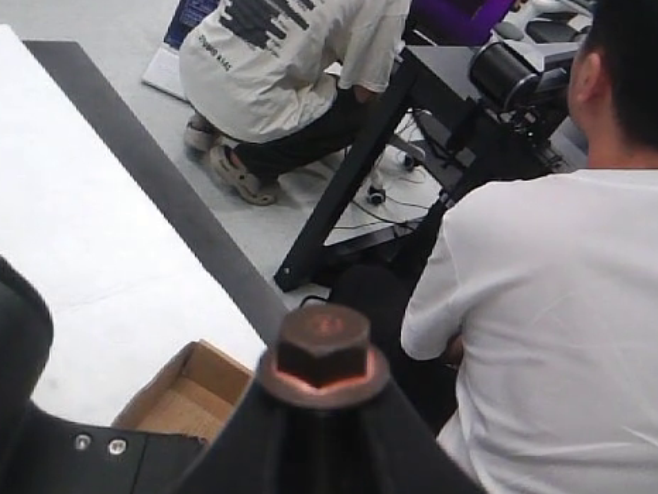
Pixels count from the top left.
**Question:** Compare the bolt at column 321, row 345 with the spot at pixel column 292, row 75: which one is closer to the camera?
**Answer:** the bolt at column 321, row 345

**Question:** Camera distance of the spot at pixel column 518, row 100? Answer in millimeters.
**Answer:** 1073mm

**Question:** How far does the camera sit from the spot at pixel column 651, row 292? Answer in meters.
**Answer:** 0.65m

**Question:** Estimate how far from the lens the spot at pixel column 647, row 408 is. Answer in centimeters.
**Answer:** 67cm

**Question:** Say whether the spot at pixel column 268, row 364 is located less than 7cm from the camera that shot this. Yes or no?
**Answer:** no

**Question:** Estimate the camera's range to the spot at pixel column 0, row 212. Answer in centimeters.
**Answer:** 62cm

